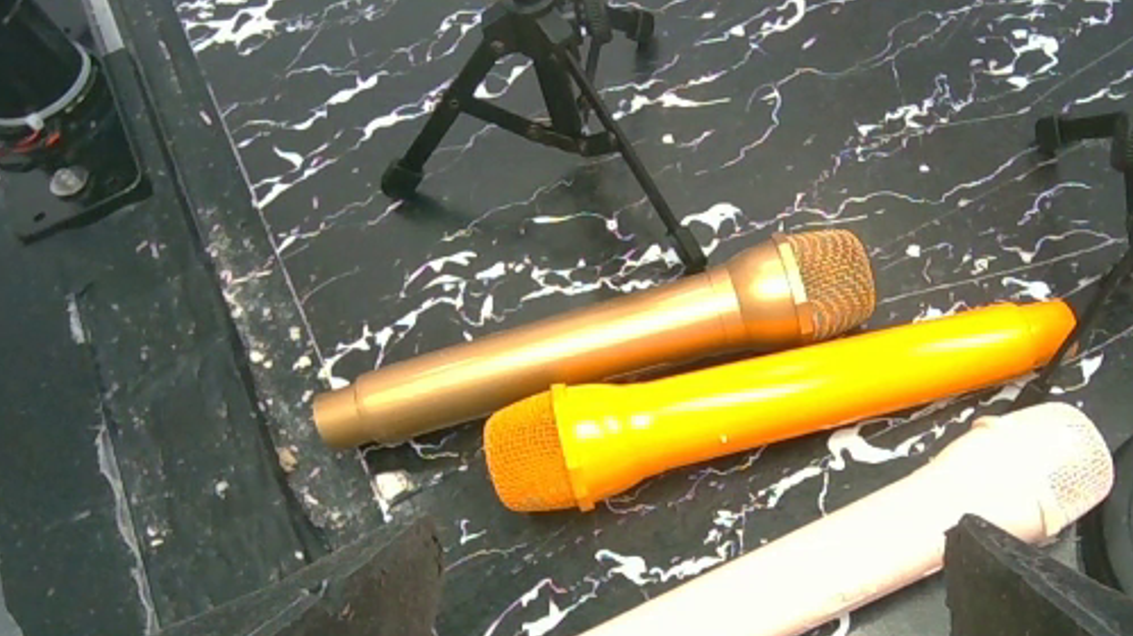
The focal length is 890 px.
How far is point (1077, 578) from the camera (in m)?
0.112
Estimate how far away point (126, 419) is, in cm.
40.3
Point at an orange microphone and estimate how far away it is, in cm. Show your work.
Location: (571, 446)
Edge pixels: (489, 462), (1043, 362)
Size in pixels = √((1043 − 489)² + (462 − 362)²) = 563 px
Actual size ≈ 21.8 cm
Depth = focal length × actual size / size in pixels = 890 × 21.8 / 563 = 34.5 cm
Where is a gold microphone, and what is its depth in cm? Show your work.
Location: (798, 287)
Edge pixels: (315, 403), (869, 270)
Size in pixels = √((869 − 315)² + (403 − 270)²) = 570 px
Actual size ≈ 23.1 cm
Depth = focal length × actual size / size in pixels = 890 × 23.1 / 570 = 36.1 cm
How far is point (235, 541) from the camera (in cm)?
37.2
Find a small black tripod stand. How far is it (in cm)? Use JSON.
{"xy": [541, 23], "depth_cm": 34.7}
